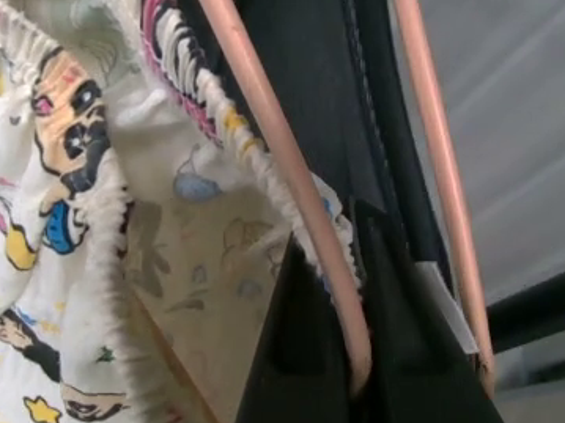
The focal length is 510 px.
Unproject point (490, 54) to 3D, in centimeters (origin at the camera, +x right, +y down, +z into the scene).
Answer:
(32.5, -24.7, 79.5)

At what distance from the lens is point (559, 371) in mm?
1276

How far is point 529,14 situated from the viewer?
0.73 m

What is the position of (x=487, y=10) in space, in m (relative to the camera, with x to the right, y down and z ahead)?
(0.296, -0.292, 0.736)

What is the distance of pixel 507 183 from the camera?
101.3cm

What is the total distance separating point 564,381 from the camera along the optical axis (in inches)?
48.60

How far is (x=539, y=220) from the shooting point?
1.09 meters

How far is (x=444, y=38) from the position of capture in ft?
2.58

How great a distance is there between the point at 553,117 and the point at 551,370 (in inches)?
29.96

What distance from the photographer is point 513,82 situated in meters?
0.84

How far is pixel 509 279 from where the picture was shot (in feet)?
4.18

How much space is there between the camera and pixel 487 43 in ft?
2.55

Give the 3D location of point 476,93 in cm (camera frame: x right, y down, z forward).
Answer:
(33.0, -20.2, 86.7)
